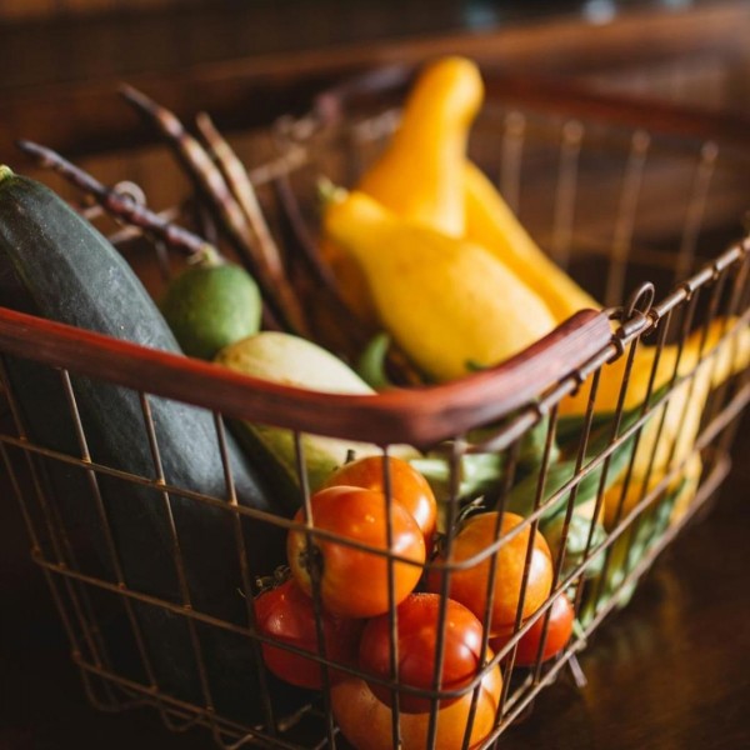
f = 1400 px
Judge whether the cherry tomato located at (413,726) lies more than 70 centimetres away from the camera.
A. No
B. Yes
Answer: A
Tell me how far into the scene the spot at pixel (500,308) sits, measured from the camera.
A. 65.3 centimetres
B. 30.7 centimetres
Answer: A
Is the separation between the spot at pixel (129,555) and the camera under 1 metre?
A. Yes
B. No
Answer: A
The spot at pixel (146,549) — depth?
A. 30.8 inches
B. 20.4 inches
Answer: B
